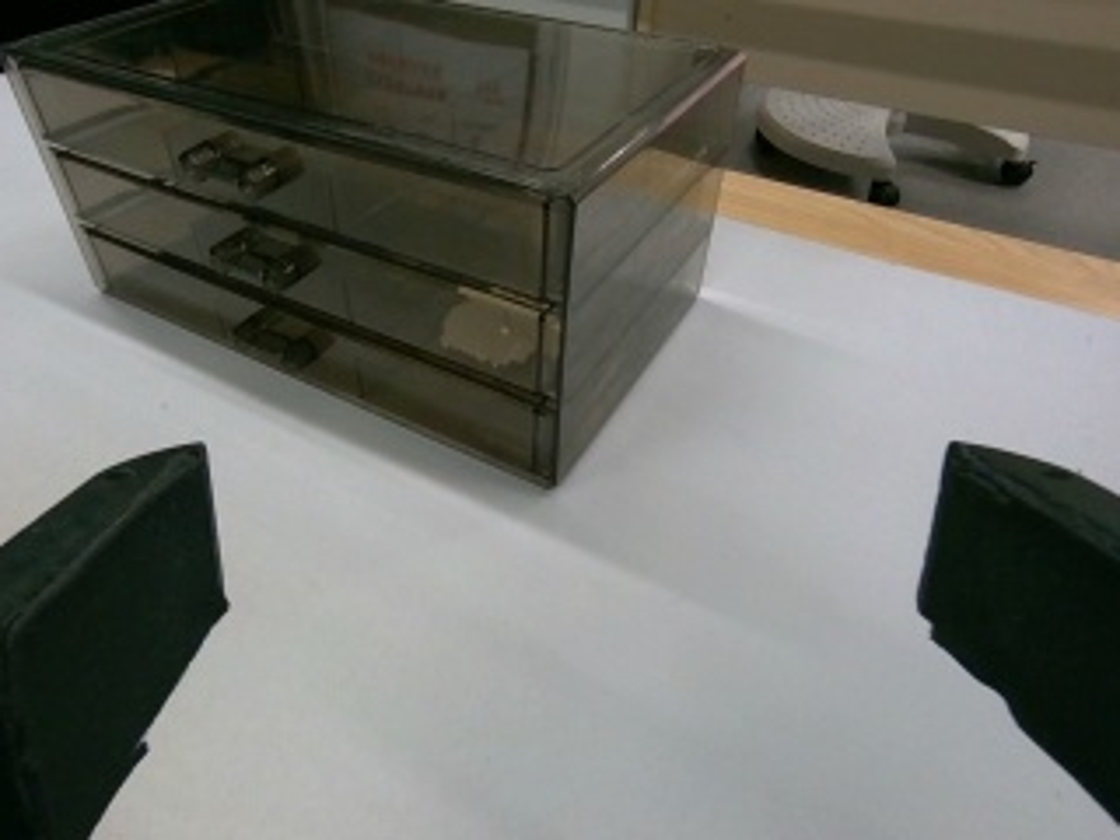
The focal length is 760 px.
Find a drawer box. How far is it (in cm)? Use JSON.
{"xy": [393, 187], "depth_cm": 21.0}
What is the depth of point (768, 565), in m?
0.23
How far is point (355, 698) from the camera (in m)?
0.20
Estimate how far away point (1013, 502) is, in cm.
7.9
